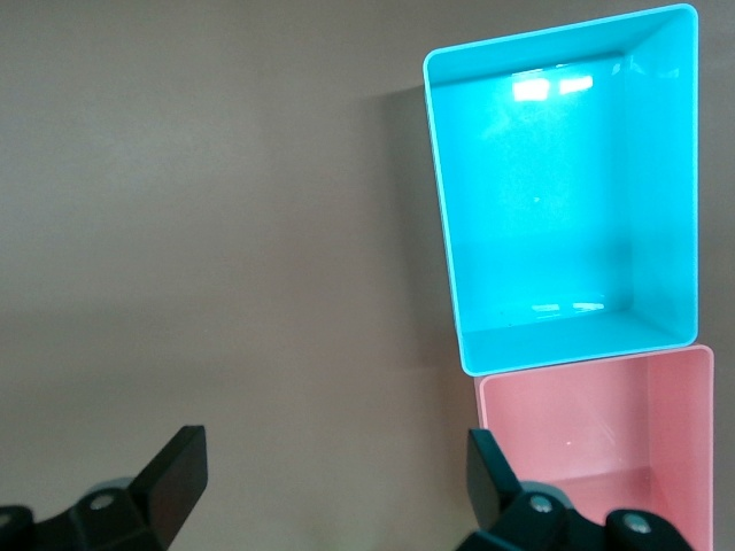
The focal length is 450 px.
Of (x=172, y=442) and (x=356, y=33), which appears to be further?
(x=356, y=33)

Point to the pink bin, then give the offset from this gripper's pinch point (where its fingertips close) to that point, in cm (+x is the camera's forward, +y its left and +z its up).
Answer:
(688,403), offset (33.8, -37.4, -8.4)

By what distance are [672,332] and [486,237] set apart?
0.223 meters

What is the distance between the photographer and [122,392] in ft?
1.908

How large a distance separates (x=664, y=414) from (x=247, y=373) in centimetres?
52.6

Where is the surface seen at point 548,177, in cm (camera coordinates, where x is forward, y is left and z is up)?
(51.3, -20.6, 11.6)

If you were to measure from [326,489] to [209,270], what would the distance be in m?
0.335

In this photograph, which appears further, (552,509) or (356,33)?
(356,33)

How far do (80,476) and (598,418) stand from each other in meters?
0.706

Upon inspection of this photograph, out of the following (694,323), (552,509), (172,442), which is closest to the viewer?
(552,509)

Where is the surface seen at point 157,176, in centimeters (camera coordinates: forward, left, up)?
(52.2, 25.1, 12.0)

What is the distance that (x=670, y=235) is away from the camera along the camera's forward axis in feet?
1.510

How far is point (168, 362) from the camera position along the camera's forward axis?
57.1cm

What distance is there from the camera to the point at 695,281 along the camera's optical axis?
43.4 centimetres

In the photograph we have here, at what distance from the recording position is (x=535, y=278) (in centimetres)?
53.9

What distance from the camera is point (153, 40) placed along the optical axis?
49.0 centimetres

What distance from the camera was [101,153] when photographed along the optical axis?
518 mm

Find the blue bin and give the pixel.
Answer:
[677, 172]

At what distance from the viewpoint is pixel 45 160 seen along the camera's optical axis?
0.522m
